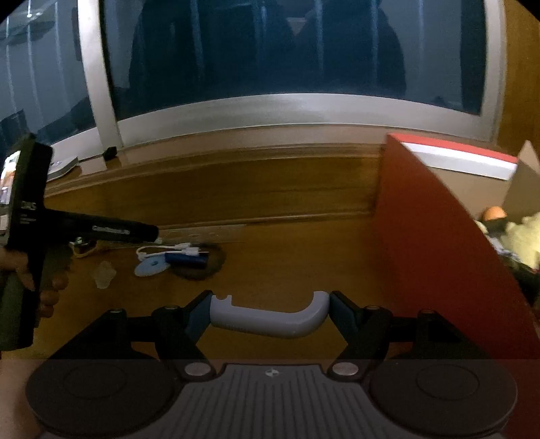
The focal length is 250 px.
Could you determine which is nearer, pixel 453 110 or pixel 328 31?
pixel 328 31

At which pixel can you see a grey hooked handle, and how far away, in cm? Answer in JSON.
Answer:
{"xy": [270, 321], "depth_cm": 11.7}

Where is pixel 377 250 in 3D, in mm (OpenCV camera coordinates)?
(117, 16, 265)

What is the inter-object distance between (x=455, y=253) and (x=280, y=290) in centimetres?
15.6

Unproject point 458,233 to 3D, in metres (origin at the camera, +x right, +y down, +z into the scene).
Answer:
(0.118, -0.002, 0.128)

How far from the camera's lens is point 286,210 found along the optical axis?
0.307 meters

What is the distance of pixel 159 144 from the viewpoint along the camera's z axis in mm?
321

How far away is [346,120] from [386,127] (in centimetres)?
6.6

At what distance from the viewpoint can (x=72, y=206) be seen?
0.287m

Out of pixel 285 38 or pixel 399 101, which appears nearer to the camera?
pixel 285 38

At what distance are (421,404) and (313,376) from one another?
27 mm

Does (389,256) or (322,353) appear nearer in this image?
(322,353)

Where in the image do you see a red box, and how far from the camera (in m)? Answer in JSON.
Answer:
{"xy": [439, 253], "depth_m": 0.152}

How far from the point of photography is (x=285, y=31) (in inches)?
10.26

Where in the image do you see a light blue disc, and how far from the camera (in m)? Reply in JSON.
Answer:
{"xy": [152, 268], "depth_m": 0.259}

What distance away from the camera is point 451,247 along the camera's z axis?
0.136 meters

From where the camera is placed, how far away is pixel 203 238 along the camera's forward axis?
296 millimetres

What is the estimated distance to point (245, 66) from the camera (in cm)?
29.3

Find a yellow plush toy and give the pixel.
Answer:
(527, 240)

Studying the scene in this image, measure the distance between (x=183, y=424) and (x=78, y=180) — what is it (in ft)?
1.206

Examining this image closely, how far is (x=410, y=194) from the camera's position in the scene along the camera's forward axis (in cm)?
20.0

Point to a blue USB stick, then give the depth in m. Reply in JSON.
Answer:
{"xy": [186, 259], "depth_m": 0.257}
